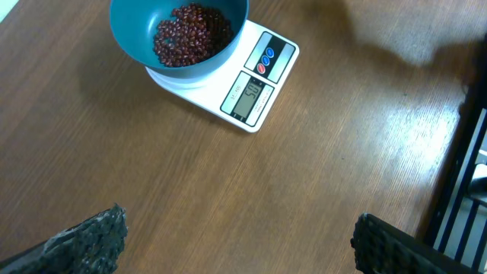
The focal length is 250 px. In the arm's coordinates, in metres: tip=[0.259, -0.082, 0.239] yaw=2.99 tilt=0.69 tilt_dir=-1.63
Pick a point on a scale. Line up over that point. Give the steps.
Scale: pixel (236, 92)
Spot straight below the gripper: (256, 204)
Offset right in the image ≈ -0.028 m
Offset up in the image ≈ 0.155 m
Image right, in the arm's axes = (cos(yaw), sin(yaw)) = (cos(2.99), sin(2.99)) = (-0.989, 0.151)
Image up, in the arm's axes = (-sin(yaw), cos(yaw)) = (-0.151, -0.989)
Move = offset right · image right + offset up · image up = -0.028 · (-0.989, 0.151) + 0.155 · (-0.151, -0.989) = (0.004, -0.158) m
Goal = tip + move = (0.259, -0.082) + (0.004, -0.158) = (0.263, -0.240) m
Distance to move = √(0.004² + (-0.158)²) = 0.158 m
Already lined up (within 0.02 m)? 0.158 ≥ 0.02, so no
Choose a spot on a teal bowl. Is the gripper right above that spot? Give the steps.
Teal bowl: pixel (135, 14)
Spot straight below the gripper: (256, 204)
Offset right in the image ≈ -0.159 m
Offset up in the image ≈ 0.247 m
Image right, in the arm's axes = (cos(yaw), sin(yaw)) = (cos(2.99), sin(2.99)) = (-0.989, 0.151)
Image up, in the arm's axes = (-sin(yaw), cos(yaw)) = (-0.151, -0.989)
Move = offset right · image right + offset up · image up = -0.159 · (-0.989, 0.151) + 0.247 · (-0.151, -0.989) = (0.120, -0.268) m
Goal = tip + move = (0.259, -0.082) + (0.120, -0.268) = (0.379, -0.350) m
Distance to move = √(0.120² + (-0.268)²) = 0.294 m
Lined up (within 0.02 m)? 0.294 ≥ 0.02, so no
